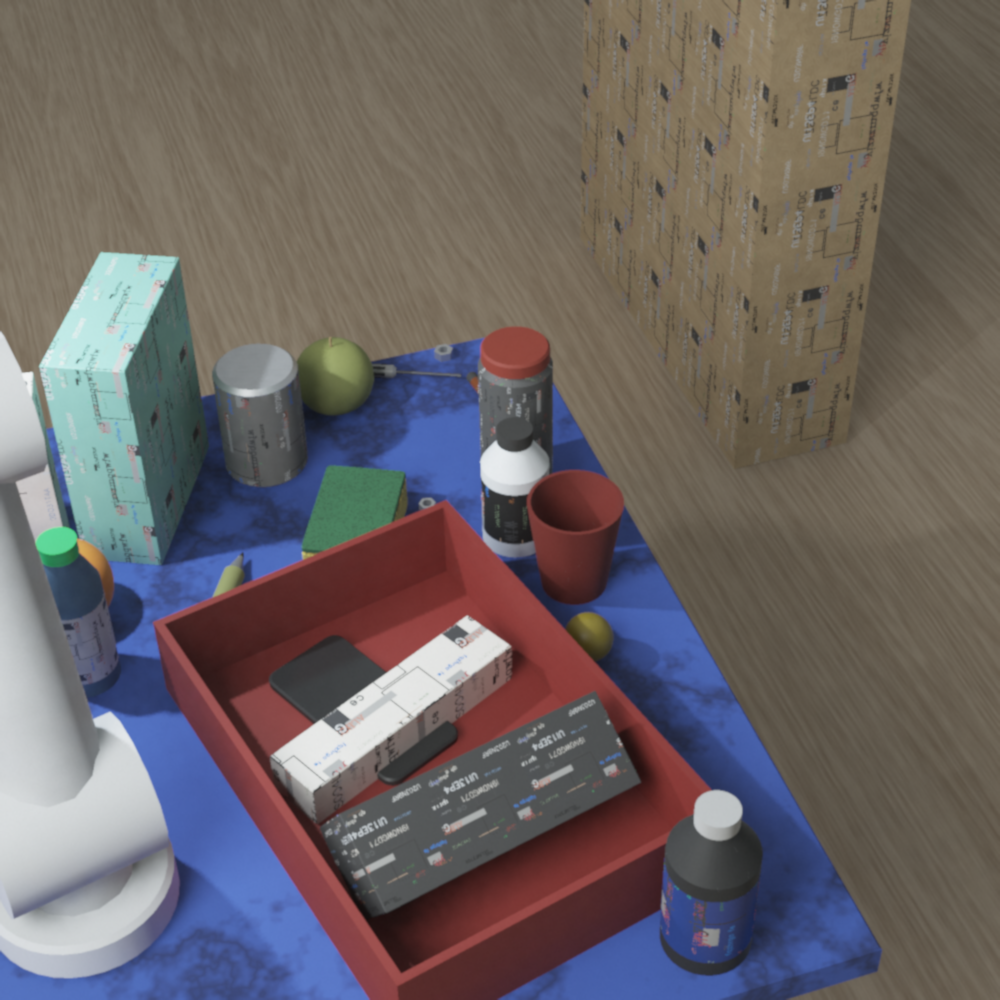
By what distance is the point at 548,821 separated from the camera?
1.232 meters

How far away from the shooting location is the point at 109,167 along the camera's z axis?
3.488m

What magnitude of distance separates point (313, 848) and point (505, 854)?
155 mm

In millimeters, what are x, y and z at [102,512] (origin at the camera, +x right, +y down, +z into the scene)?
(-331, 10, 1488)

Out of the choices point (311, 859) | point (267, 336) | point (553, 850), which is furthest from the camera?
point (267, 336)

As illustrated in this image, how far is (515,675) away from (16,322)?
1943 millimetres

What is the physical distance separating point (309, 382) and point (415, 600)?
263mm

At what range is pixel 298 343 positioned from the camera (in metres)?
3.046

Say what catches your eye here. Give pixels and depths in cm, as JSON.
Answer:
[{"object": "box", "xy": [390, 718], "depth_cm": 133.3}, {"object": "bottle", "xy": [710, 887], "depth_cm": 114.6}]

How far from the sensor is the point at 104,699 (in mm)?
1407

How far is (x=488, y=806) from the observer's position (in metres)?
1.223

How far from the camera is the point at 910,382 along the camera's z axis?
2939 millimetres

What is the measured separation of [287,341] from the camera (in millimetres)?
3051

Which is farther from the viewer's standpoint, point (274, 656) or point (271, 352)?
point (271, 352)

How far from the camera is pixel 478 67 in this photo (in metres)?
3.770

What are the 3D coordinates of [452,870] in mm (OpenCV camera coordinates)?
(-32, 249, 1202)

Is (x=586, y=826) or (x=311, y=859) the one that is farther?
(x=586, y=826)

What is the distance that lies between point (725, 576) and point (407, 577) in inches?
46.87
